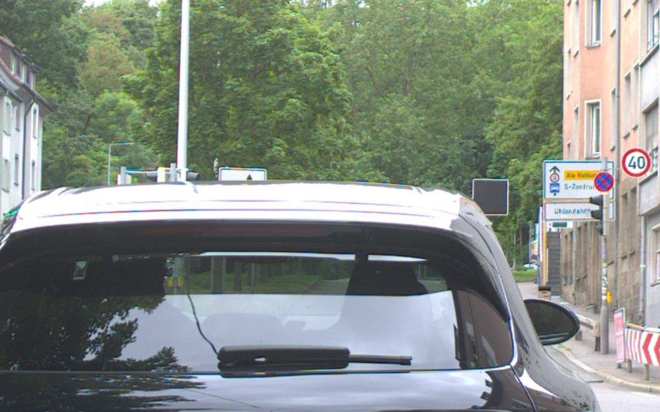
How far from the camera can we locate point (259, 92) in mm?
61017

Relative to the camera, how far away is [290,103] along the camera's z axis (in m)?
61.3

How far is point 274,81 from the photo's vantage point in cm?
6183

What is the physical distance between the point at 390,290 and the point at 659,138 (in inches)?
1927

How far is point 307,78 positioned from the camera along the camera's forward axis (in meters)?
64.3

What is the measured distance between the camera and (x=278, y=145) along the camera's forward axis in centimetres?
6437

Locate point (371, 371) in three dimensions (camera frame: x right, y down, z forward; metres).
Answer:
(0.09, 0.37, 5.25)

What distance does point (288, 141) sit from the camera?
2548 inches

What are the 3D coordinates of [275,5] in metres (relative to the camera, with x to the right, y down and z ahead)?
(-1.43, -5.28, 62.64)

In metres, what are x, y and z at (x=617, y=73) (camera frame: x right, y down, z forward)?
(7.86, -3.61, 64.60)

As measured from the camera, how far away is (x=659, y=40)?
54.0 metres

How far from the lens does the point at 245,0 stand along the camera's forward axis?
62.0 meters

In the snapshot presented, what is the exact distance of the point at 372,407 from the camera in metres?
5.30
